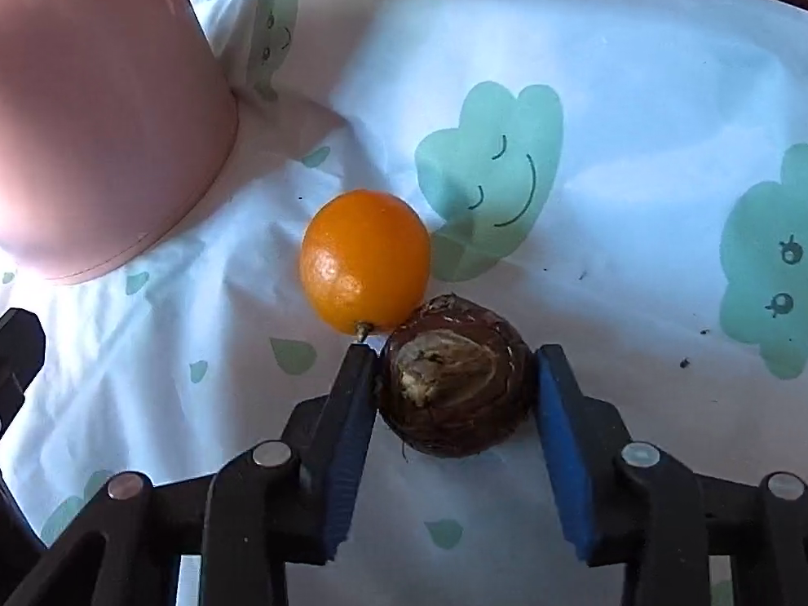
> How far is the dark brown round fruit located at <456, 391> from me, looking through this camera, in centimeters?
10.4
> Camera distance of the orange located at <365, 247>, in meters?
0.123
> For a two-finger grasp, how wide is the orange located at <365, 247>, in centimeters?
3.5
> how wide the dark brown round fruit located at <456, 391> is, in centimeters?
3.6
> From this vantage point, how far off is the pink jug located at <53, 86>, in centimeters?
11.9
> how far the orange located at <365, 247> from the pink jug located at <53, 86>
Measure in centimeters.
11.9
